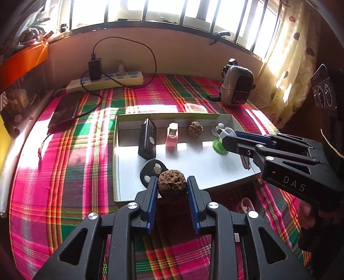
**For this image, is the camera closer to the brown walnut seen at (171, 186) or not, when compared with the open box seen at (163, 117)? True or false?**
True.

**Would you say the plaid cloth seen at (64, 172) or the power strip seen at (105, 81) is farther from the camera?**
The power strip.

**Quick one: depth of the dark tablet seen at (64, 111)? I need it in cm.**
22.9 cm.

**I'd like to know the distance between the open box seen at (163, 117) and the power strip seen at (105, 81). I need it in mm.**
249 mm.

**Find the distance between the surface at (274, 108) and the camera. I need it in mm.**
647 mm.

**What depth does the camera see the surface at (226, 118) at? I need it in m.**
0.274 m.

